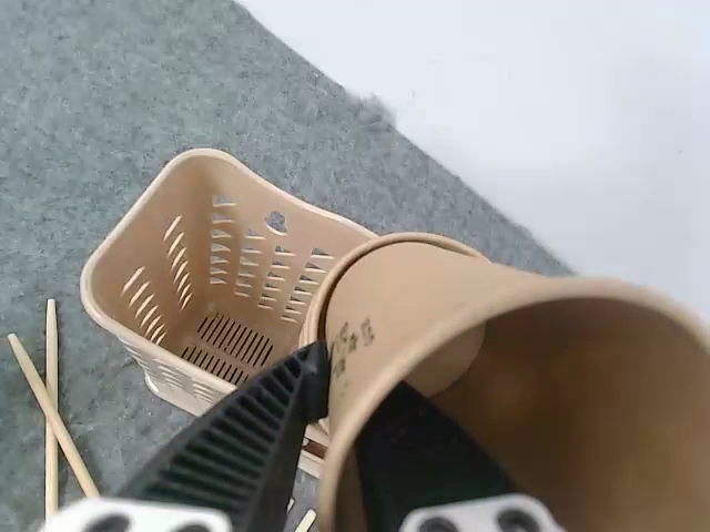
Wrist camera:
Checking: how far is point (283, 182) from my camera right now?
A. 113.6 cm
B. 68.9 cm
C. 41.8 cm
C
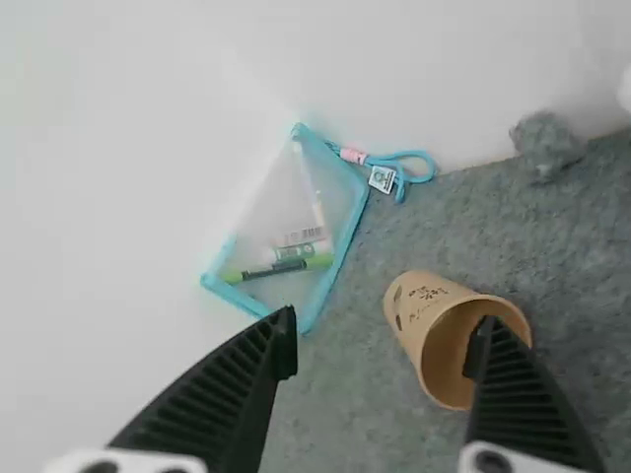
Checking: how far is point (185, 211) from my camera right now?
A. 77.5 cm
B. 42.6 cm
B
